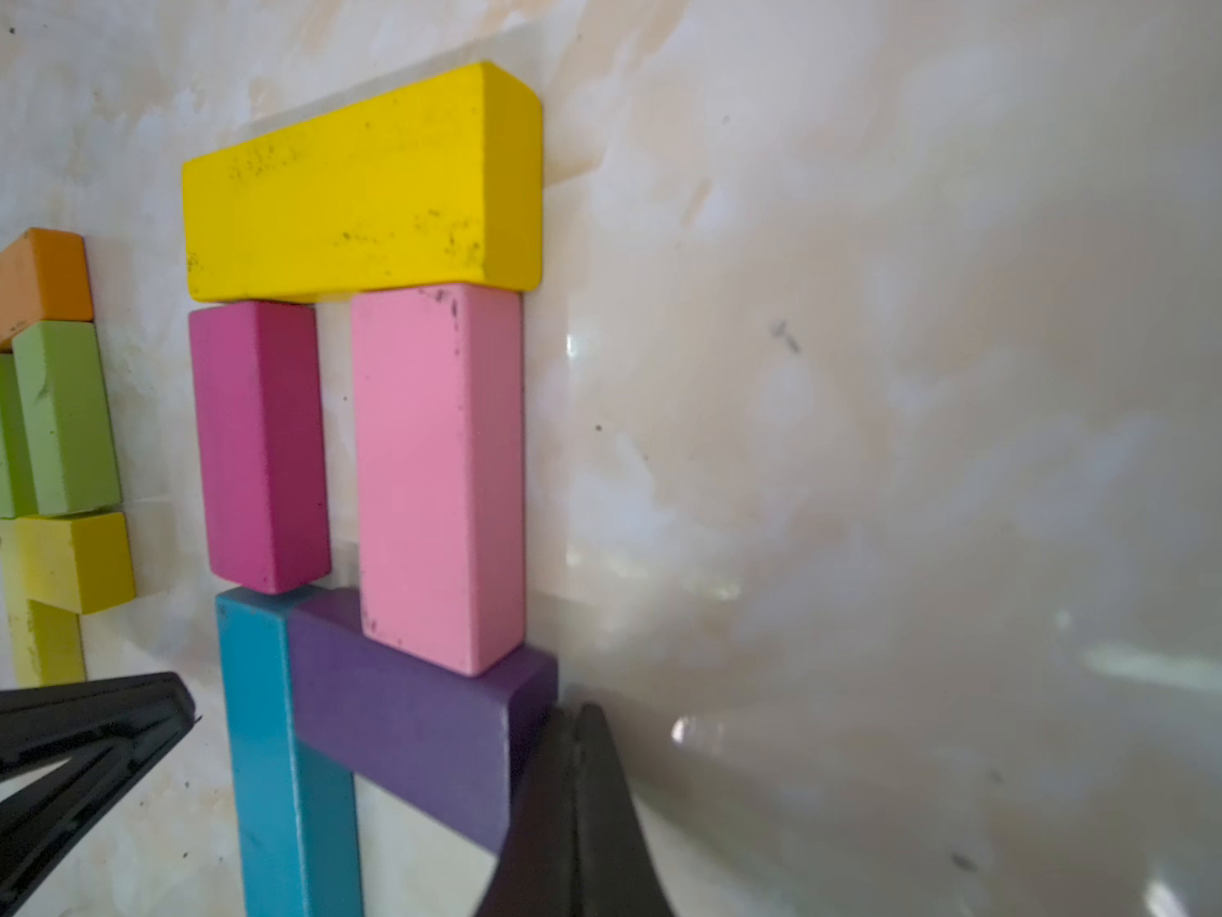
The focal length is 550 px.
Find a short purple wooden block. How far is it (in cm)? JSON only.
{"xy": [435, 732], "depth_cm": 9.8}
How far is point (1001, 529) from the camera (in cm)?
6.7
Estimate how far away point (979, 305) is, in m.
0.066
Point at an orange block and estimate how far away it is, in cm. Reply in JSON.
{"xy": [34, 285], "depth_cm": 18.1}
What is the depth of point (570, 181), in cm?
9.2
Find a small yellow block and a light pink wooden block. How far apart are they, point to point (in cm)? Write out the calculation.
Small yellow block: pixel (392, 194), depth ≈ 9.3 cm
Light pink wooden block: pixel (435, 340), depth ≈ 9.0 cm
Difference across the image ≈ 2.5 cm
Depth difference = 9.3 - 9.0 = 0.3 cm
Straight-line distance = √(difference across the image² + depth difference²) = √(2.5² + 0.3²) = 2.5 cm
